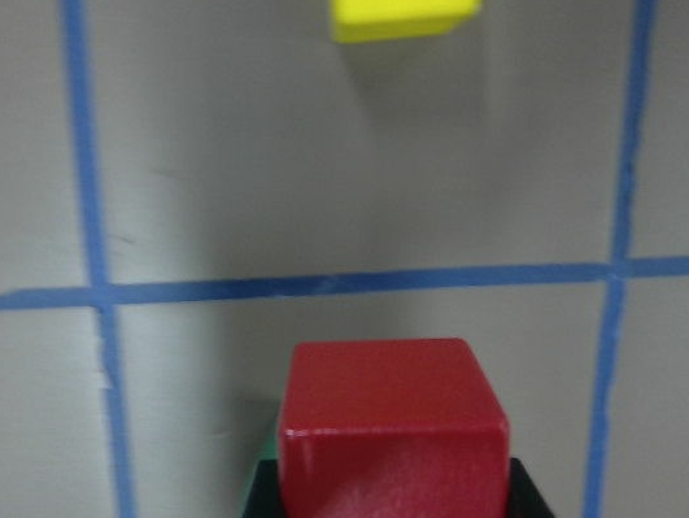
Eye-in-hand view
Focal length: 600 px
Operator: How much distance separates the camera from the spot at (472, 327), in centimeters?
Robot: 29.4
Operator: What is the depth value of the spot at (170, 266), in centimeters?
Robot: 28.1
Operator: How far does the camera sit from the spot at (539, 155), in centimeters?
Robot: 27.8
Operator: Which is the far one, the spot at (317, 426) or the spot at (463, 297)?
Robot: spot at (463, 297)
